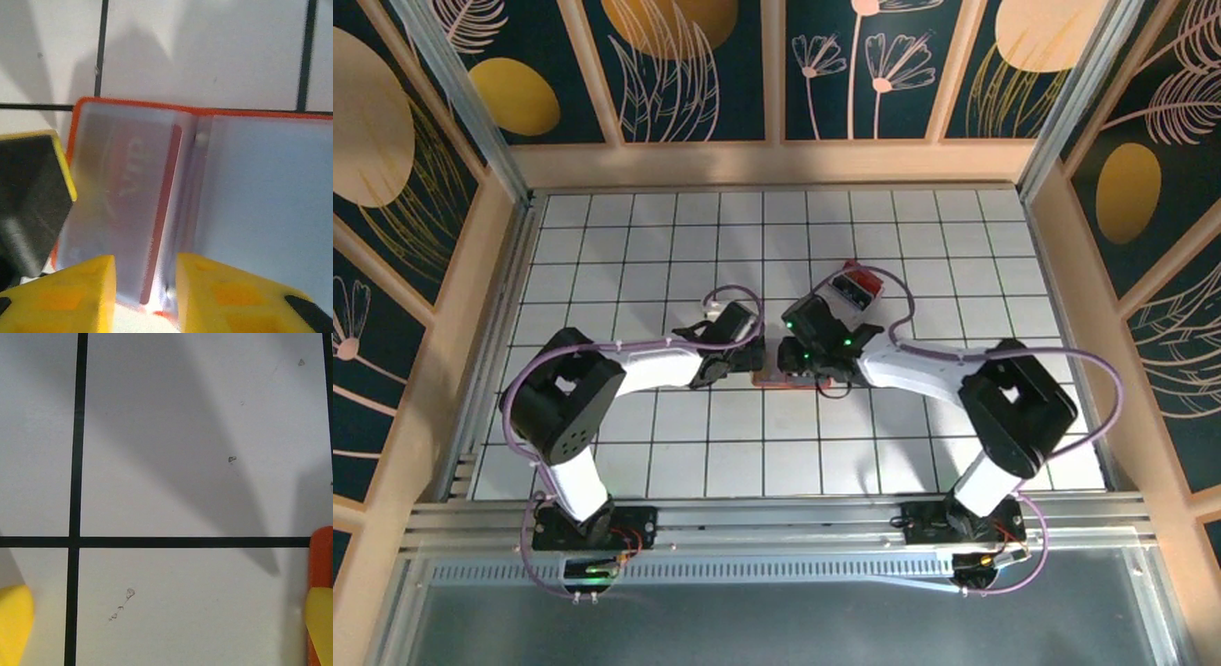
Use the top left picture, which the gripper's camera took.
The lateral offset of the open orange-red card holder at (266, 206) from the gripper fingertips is 51 mm to the right.
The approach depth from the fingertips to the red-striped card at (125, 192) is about 51 mm.
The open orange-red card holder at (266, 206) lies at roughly 116 mm from the camera.
